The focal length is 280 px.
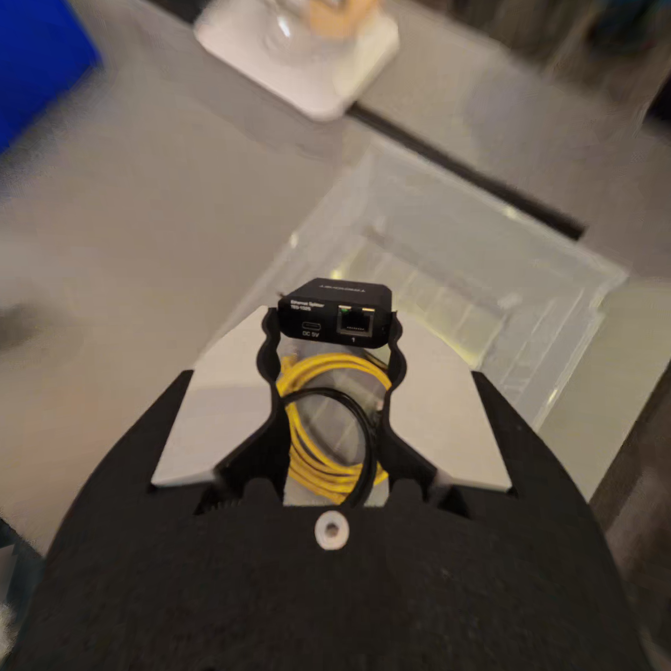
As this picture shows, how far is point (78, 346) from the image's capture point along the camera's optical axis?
12.20 inches

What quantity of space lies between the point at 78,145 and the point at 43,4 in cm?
12.9

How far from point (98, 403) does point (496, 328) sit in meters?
0.43

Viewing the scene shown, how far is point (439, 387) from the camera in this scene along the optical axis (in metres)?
0.08

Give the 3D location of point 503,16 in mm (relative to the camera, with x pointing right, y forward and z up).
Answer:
(698, 1167, 1321)

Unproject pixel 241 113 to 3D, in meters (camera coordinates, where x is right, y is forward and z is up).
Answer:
(-0.117, 0.350, 0.276)

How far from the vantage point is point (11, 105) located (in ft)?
1.09

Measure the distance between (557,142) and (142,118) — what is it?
501 millimetres

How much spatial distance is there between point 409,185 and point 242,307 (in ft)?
0.56

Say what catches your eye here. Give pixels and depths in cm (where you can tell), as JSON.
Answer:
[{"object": "switch", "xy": [334, 312], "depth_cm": 12.8}, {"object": "coiled yellow ethernet cords", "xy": [326, 366]}, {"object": "thin black cable", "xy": [348, 406]}]

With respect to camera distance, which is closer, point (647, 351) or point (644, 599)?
point (647, 351)

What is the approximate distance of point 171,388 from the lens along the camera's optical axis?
8.3 cm

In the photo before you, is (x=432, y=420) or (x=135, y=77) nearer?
(x=432, y=420)

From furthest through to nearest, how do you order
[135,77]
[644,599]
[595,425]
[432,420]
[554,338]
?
[644,599] → [135,77] → [595,425] → [554,338] → [432,420]

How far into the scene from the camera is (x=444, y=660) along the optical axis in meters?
0.04

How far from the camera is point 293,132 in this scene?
343 millimetres

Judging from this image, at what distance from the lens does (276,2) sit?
23.8 cm

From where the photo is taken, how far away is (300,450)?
273mm
